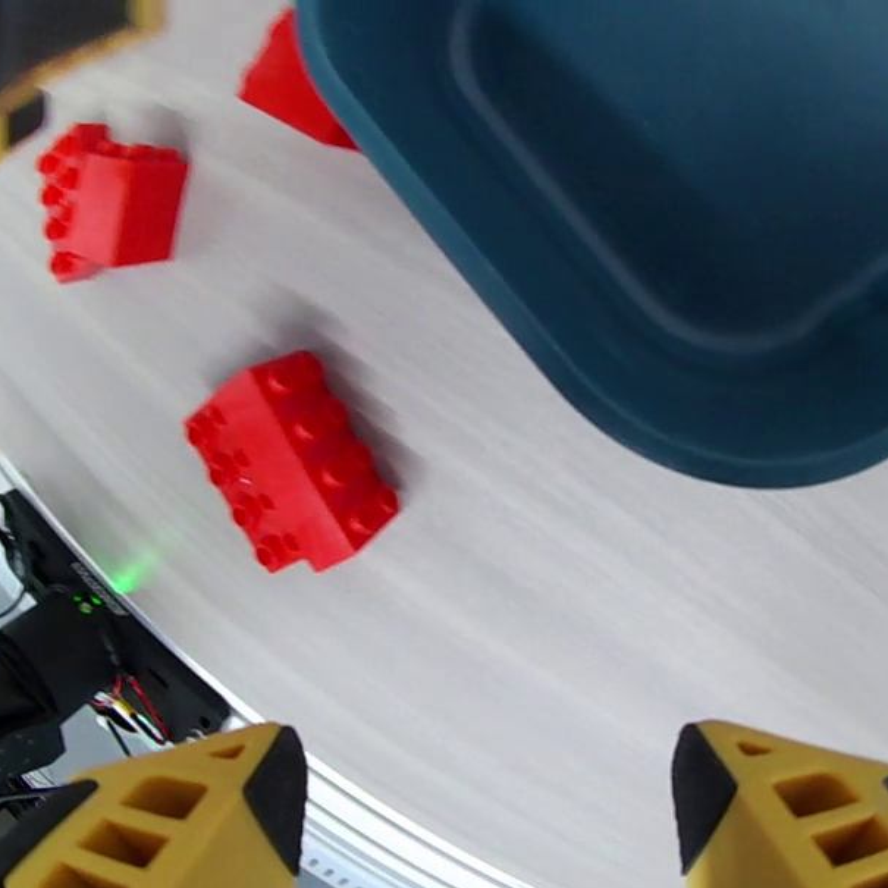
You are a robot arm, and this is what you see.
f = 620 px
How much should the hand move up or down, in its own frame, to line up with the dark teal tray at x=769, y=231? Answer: up: 7.1 centimetres
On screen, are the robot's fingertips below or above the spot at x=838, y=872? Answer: above
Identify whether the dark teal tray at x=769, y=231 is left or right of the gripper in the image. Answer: right
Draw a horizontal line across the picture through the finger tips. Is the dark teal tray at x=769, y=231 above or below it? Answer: above
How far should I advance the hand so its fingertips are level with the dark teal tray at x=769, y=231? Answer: 9.6 centimetres
